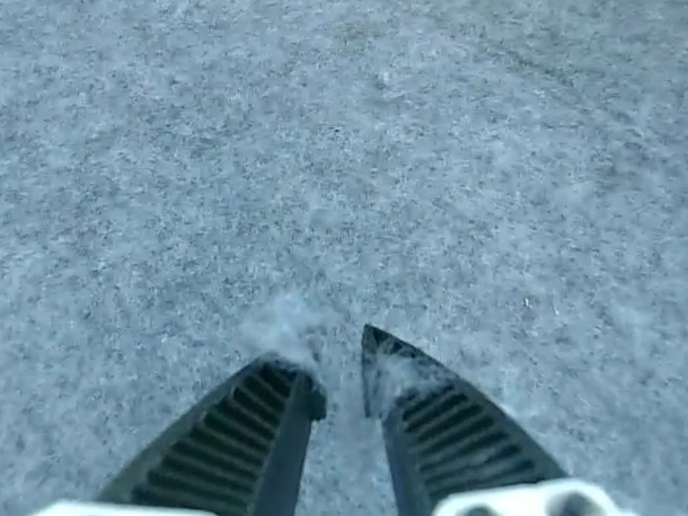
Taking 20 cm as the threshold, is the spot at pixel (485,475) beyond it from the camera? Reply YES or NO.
NO.
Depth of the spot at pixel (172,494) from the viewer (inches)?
3.3 in.
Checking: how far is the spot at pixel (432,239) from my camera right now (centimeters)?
18.2 cm.
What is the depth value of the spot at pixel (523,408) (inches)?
6.3 in.
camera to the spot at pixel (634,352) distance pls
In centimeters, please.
16.1 cm.
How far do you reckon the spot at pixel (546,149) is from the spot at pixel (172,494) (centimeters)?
15.3 cm.
